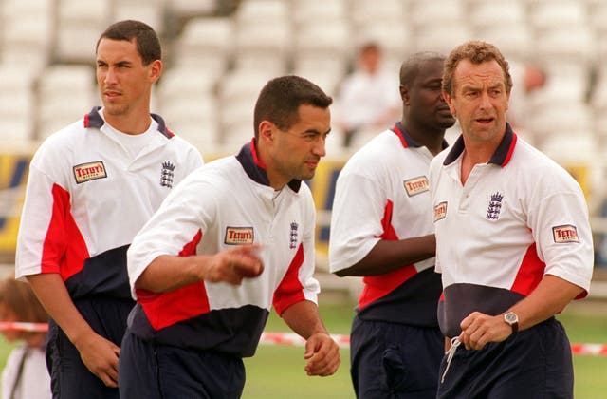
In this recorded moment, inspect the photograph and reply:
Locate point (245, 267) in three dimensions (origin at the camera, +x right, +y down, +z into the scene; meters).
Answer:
(-0.19, 0.22, 8.63)

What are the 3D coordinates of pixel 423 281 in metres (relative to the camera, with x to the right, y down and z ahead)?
(0.56, 0.38, 12.52)

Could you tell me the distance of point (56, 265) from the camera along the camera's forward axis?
11.1 meters

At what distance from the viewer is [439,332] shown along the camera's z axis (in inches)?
498

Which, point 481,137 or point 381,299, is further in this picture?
point 381,299

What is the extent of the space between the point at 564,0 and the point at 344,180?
24218mm

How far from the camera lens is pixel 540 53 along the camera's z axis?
1362 inches

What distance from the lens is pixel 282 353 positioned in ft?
76.3

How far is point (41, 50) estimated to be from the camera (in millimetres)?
34250

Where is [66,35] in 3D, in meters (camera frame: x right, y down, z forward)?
(-3.05, -2.11, 34.59)

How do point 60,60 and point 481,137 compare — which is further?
point 60,60

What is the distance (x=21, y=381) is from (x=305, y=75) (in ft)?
61.2

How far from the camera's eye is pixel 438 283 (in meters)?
12.6

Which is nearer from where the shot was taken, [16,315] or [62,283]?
[62,283]

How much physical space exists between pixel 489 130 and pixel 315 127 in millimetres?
767

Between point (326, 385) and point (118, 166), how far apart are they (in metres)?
9.55

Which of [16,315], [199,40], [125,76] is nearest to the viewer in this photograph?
[125,76]

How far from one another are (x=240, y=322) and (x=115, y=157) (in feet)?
4.53

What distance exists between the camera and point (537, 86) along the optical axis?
31.8 m

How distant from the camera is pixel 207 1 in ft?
121

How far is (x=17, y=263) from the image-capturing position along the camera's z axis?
11.2 m

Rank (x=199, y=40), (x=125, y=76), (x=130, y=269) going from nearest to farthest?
(x=130, y=269) < (x=125, y=76) < (x=199, y=40)

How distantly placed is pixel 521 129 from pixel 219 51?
17.4 ft
